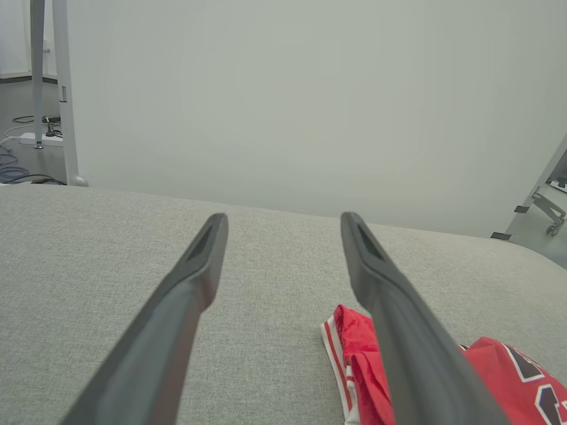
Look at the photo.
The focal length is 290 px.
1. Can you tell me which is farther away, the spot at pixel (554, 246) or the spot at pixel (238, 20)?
The spot at pixel (554, 246)
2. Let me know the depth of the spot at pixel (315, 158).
Roughly 70.2 centimeters
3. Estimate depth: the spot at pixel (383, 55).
Roughly 59.8 centimeters
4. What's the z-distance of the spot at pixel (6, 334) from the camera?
Roughly 21.2 centimeters
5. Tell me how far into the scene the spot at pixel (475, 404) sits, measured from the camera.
Roughly 5.2 centimeters
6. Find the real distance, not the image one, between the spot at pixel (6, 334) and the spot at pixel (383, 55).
Roughly 71.7 centimeters
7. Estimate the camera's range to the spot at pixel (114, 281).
Roughly 28.0 centimeters
